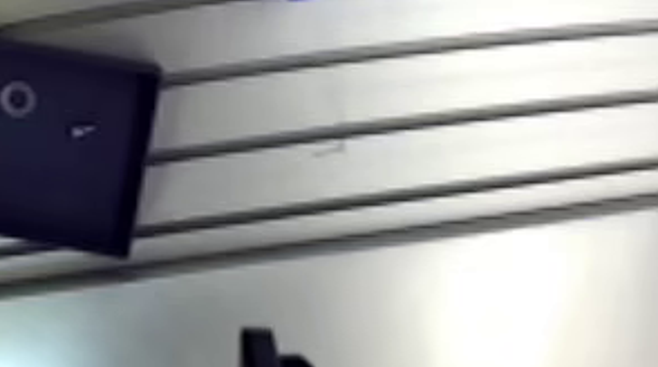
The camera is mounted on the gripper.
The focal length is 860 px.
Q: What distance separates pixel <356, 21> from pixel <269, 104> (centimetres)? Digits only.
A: 7.9
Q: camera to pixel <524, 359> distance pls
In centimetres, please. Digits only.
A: 62.6
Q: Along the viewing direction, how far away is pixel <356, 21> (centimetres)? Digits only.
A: 55.2
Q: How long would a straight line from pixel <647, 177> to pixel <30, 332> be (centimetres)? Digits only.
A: 46.4
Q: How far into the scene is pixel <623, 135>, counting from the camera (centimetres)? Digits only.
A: 59.8
